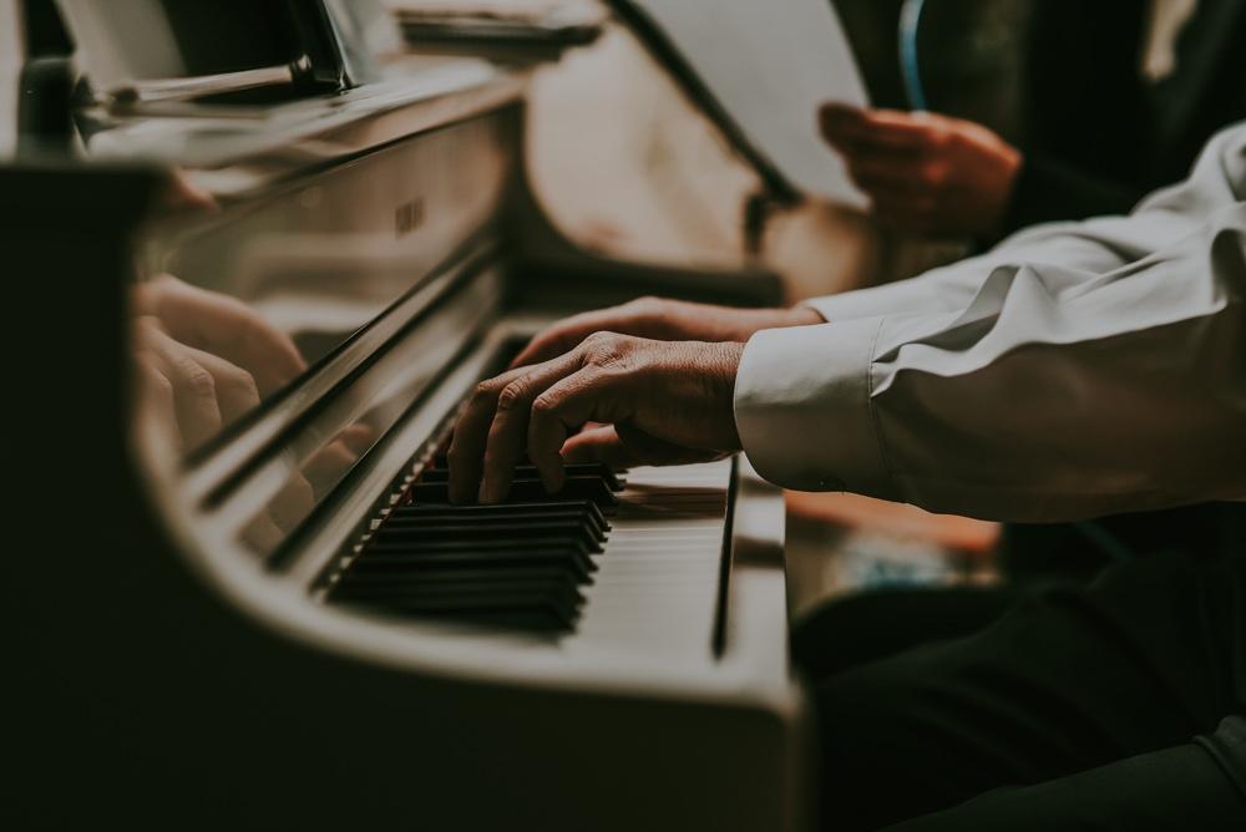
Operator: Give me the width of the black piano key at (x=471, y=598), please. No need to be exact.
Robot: 1 cm
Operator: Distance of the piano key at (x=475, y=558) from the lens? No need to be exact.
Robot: 69 cm
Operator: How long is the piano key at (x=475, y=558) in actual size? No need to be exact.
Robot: 9 cm
